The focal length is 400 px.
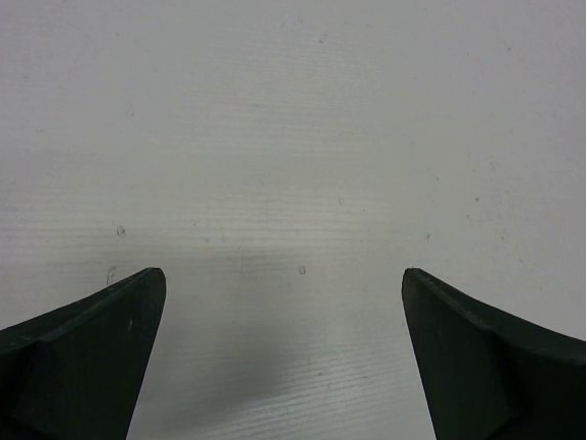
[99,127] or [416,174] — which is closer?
[99,127]

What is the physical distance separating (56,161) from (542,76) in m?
0.330

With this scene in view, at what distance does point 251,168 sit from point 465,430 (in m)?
0.153

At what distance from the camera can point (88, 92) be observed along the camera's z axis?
7.85 inches

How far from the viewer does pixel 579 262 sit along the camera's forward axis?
25.3cm

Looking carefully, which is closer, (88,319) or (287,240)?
(88,319)

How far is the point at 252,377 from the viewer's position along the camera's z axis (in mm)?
182

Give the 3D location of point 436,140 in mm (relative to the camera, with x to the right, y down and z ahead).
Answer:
(91, -50, 249)

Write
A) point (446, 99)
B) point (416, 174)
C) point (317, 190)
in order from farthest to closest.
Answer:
point (446, 99) > point (416, 174) > point (317, 190)

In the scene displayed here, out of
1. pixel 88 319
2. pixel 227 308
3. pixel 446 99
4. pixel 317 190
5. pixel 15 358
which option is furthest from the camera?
pixel 446 99

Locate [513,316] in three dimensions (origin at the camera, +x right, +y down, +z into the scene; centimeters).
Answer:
(5.3, 2.3, 9.4)

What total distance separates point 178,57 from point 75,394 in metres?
0.180

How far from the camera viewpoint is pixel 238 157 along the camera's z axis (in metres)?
0.209

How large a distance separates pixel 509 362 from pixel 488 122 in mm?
232

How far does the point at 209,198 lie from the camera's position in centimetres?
19.9

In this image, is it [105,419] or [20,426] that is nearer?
[20,426]

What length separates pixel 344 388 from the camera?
19.1 cm

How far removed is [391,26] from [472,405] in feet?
0.815

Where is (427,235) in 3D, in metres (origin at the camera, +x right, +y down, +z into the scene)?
(0.078, 0.009, 0.228)

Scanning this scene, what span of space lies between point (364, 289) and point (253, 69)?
13.7 centimetres

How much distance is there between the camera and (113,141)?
0.640ft

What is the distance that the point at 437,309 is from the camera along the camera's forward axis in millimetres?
112

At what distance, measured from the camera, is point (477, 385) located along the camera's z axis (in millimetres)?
87
